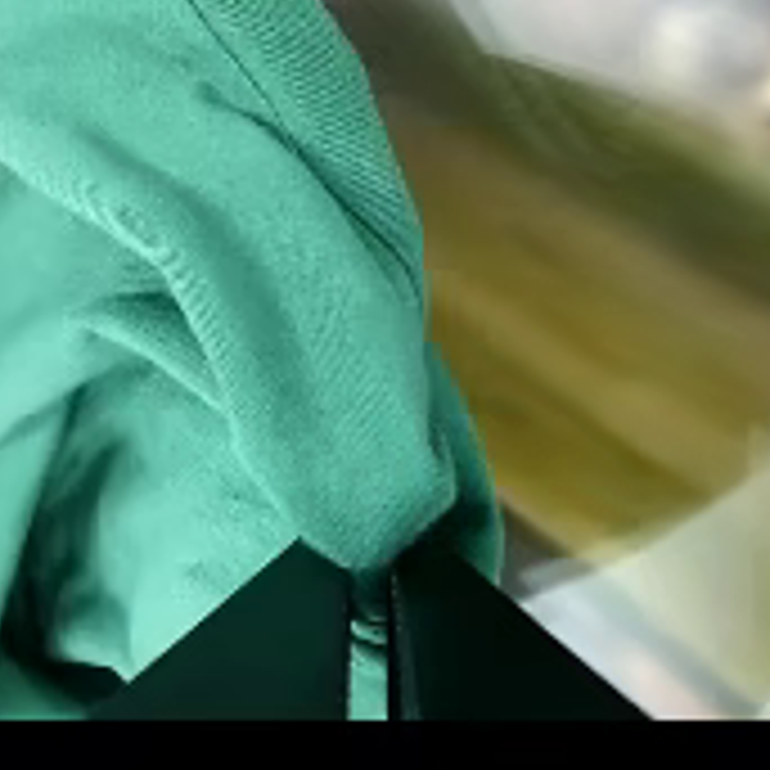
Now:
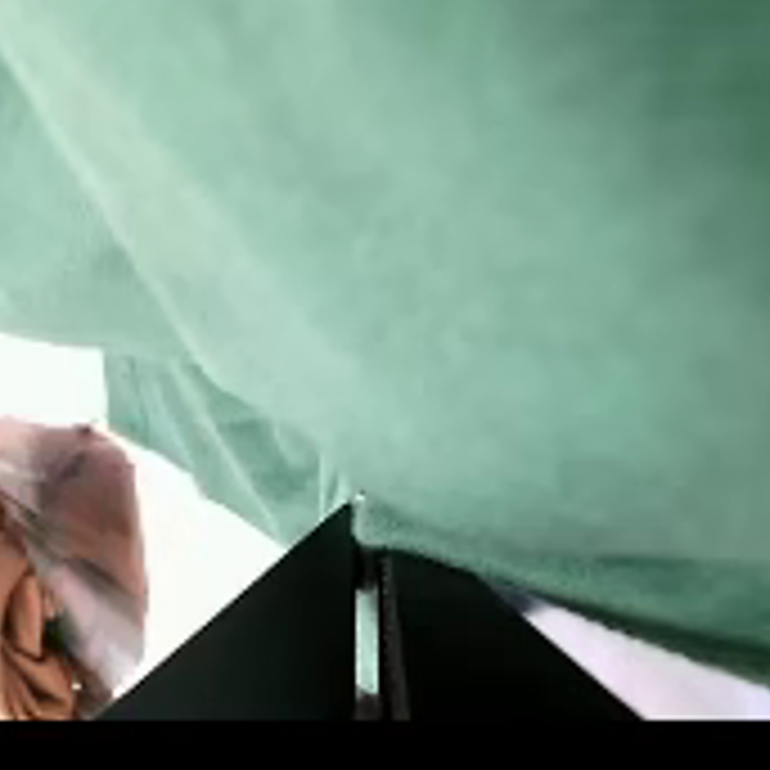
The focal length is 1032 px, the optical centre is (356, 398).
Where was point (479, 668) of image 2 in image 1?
on the gripper
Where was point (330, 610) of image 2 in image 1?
on the gripper
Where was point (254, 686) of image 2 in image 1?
on the gripper
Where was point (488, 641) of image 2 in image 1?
on the gripper
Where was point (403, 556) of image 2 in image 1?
on the gripper
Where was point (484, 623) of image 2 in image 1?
on the gripper
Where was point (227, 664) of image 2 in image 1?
on the gripper
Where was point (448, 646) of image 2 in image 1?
on the gripper
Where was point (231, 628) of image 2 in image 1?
on the gripper
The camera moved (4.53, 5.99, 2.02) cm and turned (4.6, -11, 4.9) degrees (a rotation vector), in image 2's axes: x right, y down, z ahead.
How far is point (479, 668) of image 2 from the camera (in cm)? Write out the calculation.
Match in image 1: it moves with the camera, so can't triangulate
Estimated depth ≈ 11.1 cm
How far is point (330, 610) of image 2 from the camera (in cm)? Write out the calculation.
Match in image 1: it moves with the camera, so can't triangulate
Estimated depth ≈ 12.7 cm
